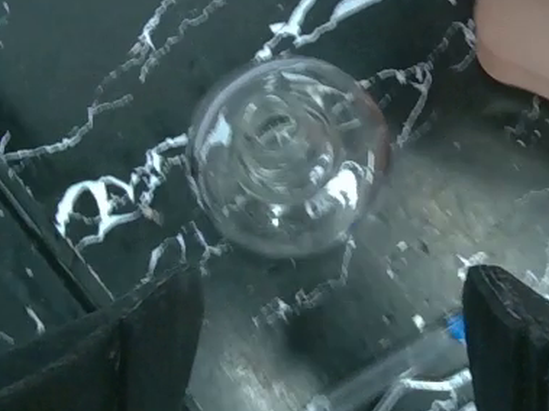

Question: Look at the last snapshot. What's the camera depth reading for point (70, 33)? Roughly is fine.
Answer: 12 inches

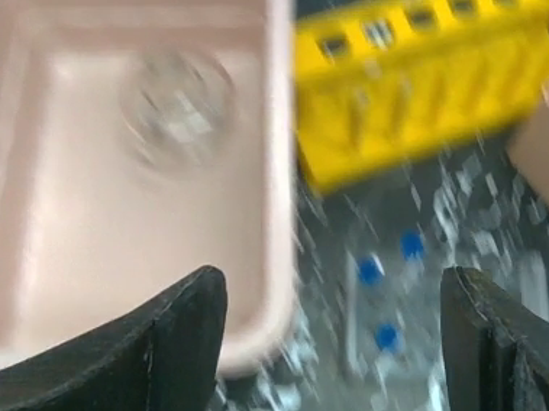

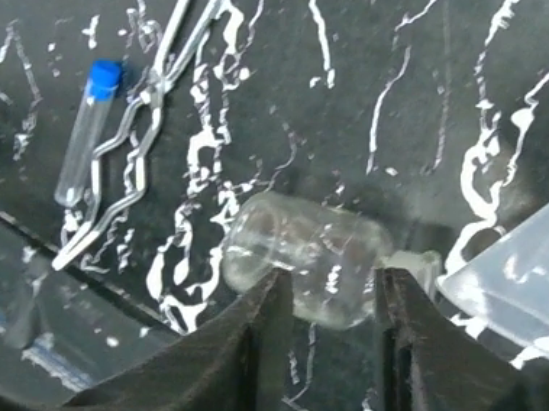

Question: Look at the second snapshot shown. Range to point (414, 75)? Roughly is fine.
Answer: 17 inches

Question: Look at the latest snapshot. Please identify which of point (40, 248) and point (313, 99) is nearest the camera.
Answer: point (313, 99)

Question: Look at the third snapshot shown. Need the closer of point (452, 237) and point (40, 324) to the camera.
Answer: point (452, 237)

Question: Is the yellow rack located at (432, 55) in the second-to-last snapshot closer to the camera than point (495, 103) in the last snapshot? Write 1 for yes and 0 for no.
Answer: 0

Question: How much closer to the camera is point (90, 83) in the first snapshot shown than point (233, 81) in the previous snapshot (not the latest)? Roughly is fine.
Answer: 8 inches

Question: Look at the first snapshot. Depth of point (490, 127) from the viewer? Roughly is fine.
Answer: 11 inches

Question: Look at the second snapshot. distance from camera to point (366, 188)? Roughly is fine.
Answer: 18 inches

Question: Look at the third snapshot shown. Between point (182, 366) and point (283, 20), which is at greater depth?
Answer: point (283, 20)

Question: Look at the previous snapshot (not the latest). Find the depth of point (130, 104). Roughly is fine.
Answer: 20 inches

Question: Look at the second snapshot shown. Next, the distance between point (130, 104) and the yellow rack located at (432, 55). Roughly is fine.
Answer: 9 inches

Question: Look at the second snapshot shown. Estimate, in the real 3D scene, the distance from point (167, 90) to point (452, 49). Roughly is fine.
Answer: 9 inches

